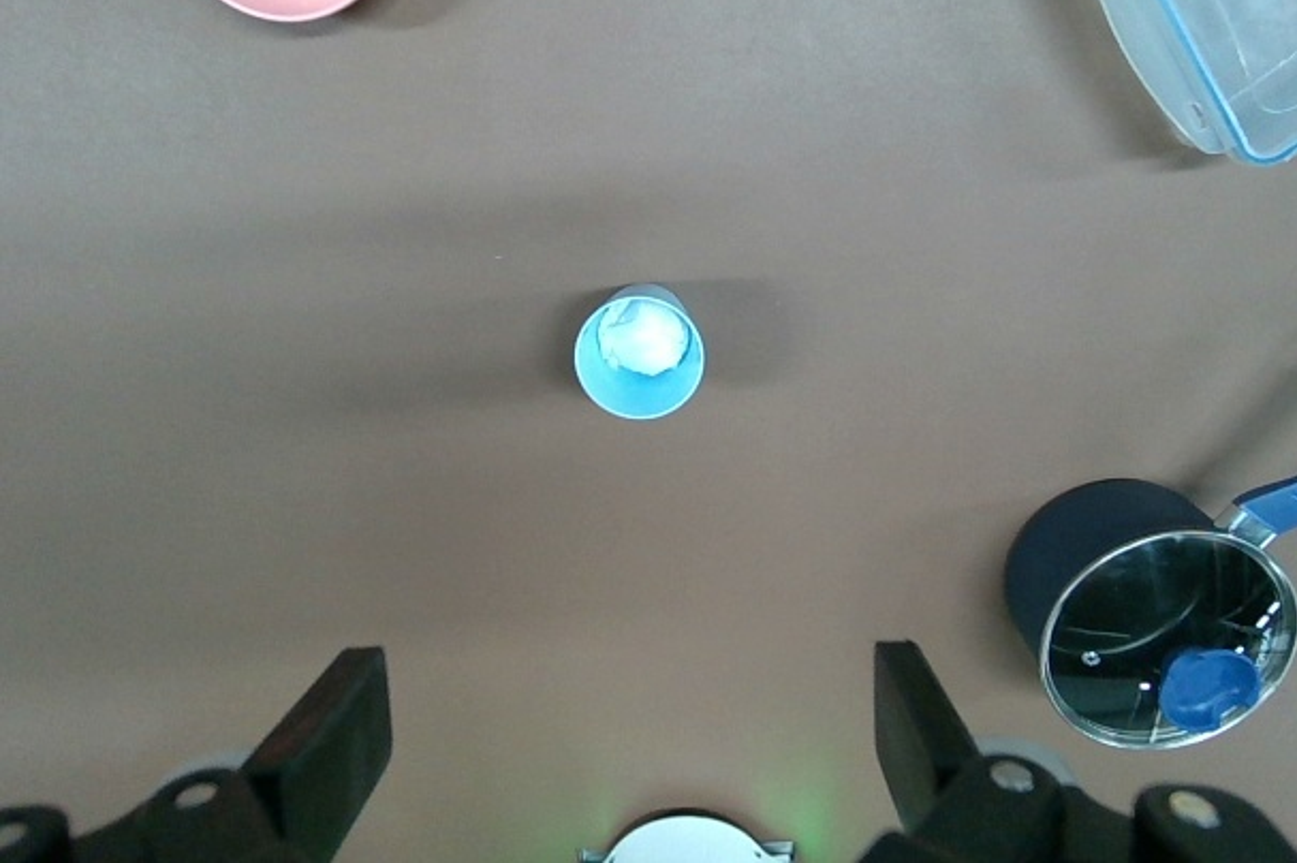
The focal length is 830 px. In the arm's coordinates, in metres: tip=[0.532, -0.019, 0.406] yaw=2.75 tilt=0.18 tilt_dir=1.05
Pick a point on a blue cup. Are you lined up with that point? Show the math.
Blue cup: pixel (633, 391)
Where the gripper would land: (681, 265)
Gap right in the picture ≈ -0.030 m
Gap up in the picture ≈ -0.073 m
Picture right, in the arm's axes = (cos(yaw), sin(yaw)) = (cos(2.75), sin(2.75)) = (-0.924, 0.382)
Picture up, in the arm's axes = (-sin(yaw), cos(yaw)) = (-0.382, -0.924)
Move = gap right × picture right + gap up × picture up = -0.030 × (-0.924, 0.382) + (-0.073) × (-0.382, -0.924) = (0.056, 0.056) m
Goal = tip + move = (0.532, -0.019) + (0.056, 0.056) = (0.588, 0.037) m
Length of the move = √(0.056² + 0.056²) = 0.079 m
Lined up (within 0.02 m)? 0.079 ≥ 0.02, so no
